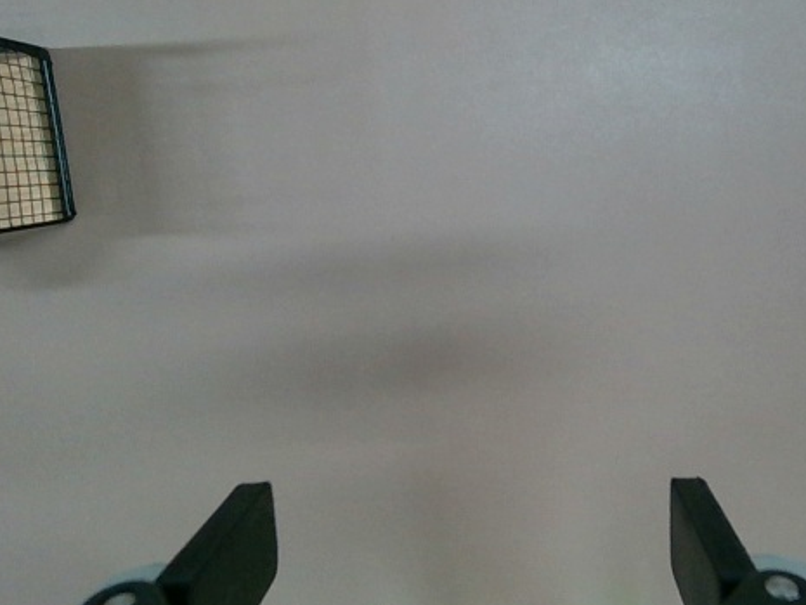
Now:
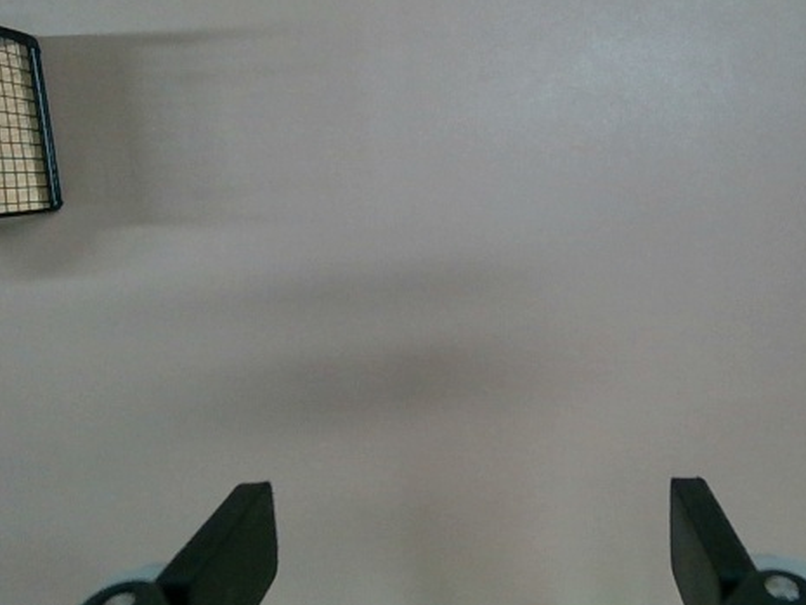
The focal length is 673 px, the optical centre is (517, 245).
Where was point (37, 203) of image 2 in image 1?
[51, 214]
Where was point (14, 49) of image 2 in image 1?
[26, 62]
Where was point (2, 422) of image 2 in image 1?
[20, 428]
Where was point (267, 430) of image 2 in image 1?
[280, 436]
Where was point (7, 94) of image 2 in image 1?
[20, 107]
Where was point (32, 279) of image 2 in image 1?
[46, 289]
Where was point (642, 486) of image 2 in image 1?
[650, 491]
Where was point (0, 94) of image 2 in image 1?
[13, 108]
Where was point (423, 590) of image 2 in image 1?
[434, 592]
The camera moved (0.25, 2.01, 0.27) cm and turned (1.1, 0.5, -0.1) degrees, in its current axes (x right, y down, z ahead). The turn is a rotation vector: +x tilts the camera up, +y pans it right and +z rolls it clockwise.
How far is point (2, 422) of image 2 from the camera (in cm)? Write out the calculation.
Match in image 1: (20, 428)
Lens distortion: small
Without the rotation = (20, 428) rotated by (-1.1, -0.5, 0.1) degrees = (8, 442)
Parallax in y = 442 - 422 = 20 px
Pixels from centre = 442 - 245 = 197 px
Depth = (focal length * move down - pixels from centre * move ahead) / parallax = (673 * 2.01 - 197 * 0.27) / 20 = (1352.73 - 53.19) / 20 = 1299.54 / 20 = 65.0 cm
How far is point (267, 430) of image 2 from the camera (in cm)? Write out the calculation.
Match in image 1: (280, 436)
Lens distortion: small
Without the rotation = (280, 436) rotated by (-1.1, -0.5, 0.1) degrees = (272, 450)
Parallax in y = 450 - 430 = 20 px
Pixels from centre = 450 - 245 = 205 px
Depth = (focal length * move down - pixels from centre * move ahead) / parallax = (673 * 2.01 - 205 * 0.27) / 20 = (1352.73 - 55.35) / 20 = 1297.38 / 20 = 64.9 cm
